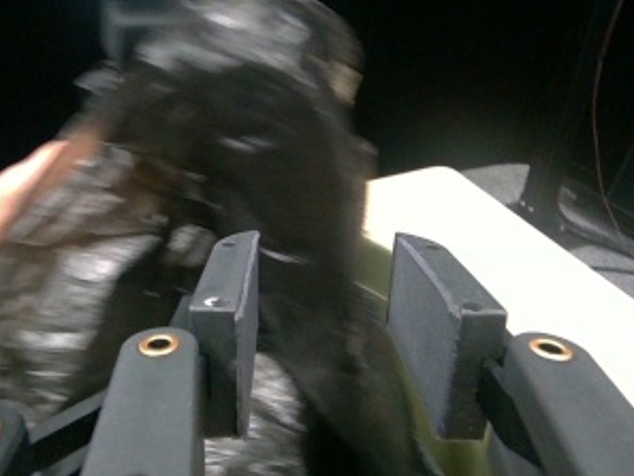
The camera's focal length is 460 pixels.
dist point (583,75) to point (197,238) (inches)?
60.6 inches
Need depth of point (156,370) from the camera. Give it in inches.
2.5 inches
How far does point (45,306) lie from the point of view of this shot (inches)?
5.1 inches
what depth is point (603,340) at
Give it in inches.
17.4 inches
